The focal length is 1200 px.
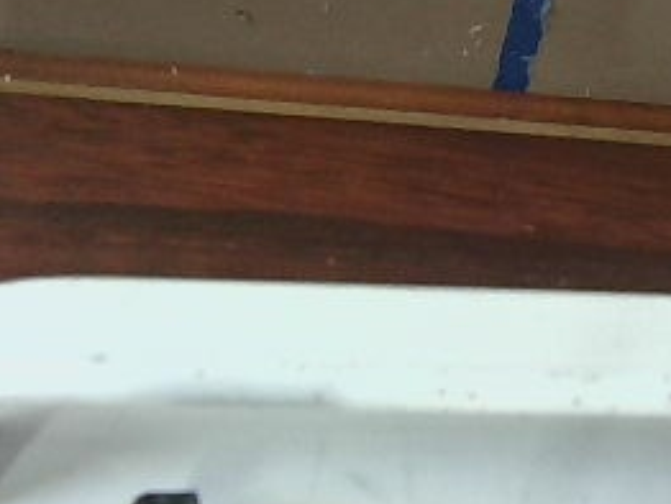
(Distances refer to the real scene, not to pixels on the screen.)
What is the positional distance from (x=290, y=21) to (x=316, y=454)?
0.15 meters

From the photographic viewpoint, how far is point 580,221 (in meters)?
0.28

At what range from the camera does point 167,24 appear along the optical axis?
303mm

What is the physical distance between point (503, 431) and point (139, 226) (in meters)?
0.12

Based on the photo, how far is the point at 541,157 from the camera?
0.974 feet

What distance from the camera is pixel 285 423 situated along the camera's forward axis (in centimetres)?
17.8

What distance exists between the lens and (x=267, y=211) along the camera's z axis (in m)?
0.28

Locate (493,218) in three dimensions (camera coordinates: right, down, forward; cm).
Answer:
(3.7, -0.8, 28.2)

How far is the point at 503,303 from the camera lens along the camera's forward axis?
0.16 metres

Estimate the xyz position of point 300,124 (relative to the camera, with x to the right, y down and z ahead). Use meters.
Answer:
(-0.008, -0.032, 0.299)

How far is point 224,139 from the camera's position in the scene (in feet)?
0.97

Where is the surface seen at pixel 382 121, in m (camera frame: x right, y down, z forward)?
(0.012, -0.033, 0.302)

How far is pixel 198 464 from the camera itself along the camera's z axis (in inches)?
6.88

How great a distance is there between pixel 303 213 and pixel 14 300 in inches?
4.91

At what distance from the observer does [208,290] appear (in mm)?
160
